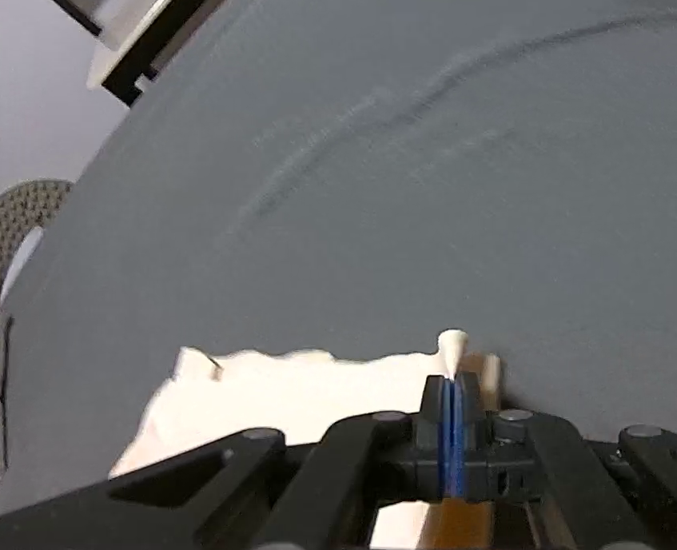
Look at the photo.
the grey bed at 604,173 z distance from camera: 175 mm.
the cream garment at 284,397 depth from viewpoint: 207 mm.
farthest of point 217,325 and point 180,18: Point 180,18.
point 547,164/point 253,251 closer to camera: Point 547,164.
point 432,97 camera depth: 248 mm.
point 566,89 depth from viewpoint: 200 mm.
point 26,373 distance from viewpoint: 458 mm.
